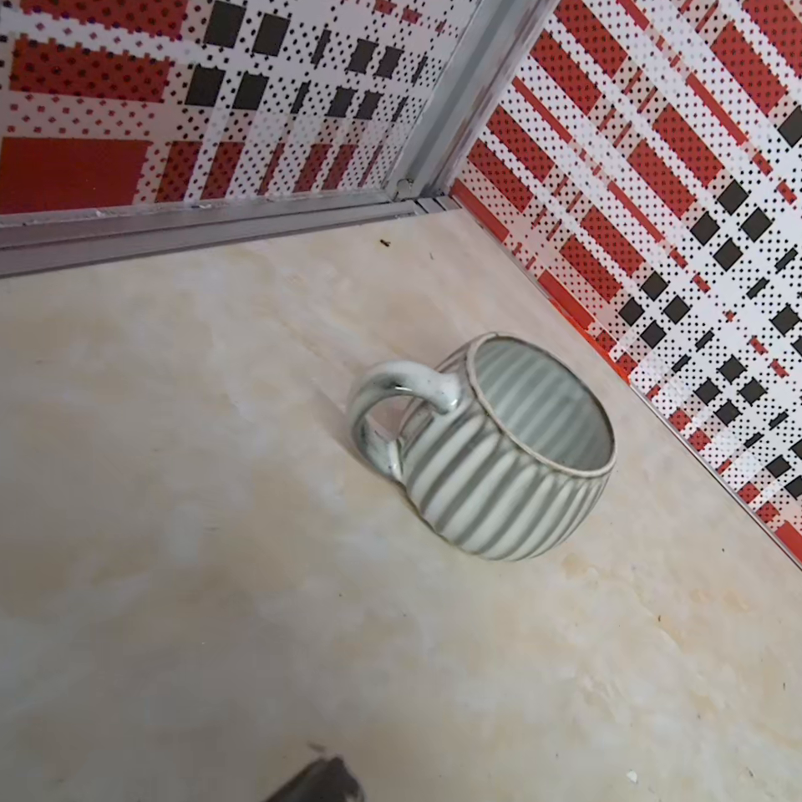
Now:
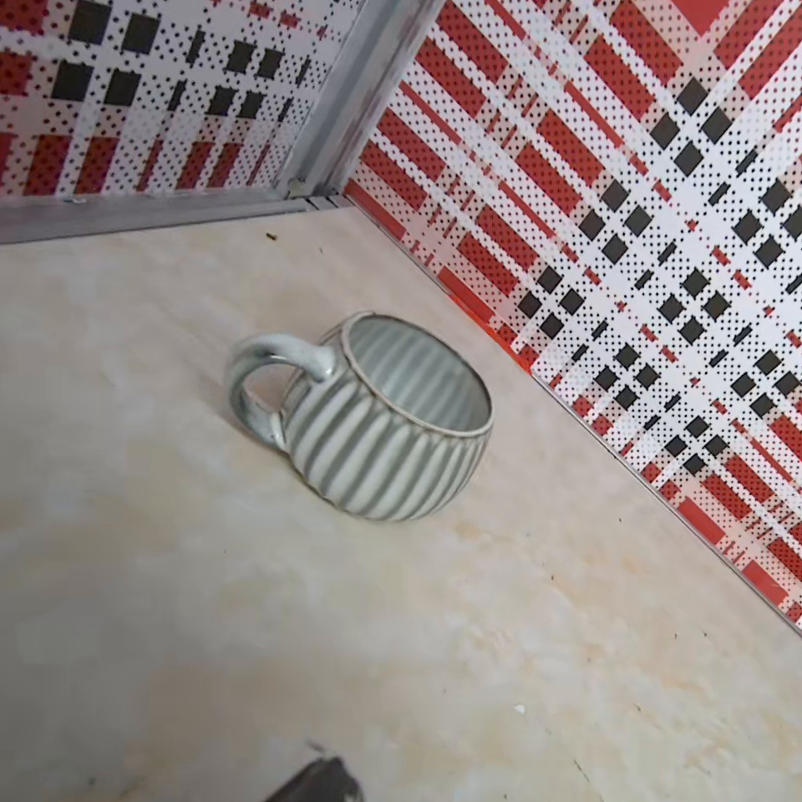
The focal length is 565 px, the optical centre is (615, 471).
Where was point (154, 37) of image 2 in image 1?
[283, 38]
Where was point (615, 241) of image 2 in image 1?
[729, 246]
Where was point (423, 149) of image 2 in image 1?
[532, 148]
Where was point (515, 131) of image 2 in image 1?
[629, 128]
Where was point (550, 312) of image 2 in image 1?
[652, 319]
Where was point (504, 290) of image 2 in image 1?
[605, 295]
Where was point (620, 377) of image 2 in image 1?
[722, 390]
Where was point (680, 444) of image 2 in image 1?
[783, 465]
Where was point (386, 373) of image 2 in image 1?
[510, 404]
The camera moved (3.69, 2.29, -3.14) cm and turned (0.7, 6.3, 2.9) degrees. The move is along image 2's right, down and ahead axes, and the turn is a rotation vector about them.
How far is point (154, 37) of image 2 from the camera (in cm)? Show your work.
Same point in image 1: (283, 38)
Lens distortion: small, but non-square pixels can throw off triangulation
Depth ≈ 33.4 cm
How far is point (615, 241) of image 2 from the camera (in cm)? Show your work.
Same point in image 1: (729, 246)
Lens distortion: small, but non-square pixels can throw off triangulation
Depth ≈ 55.8 cm
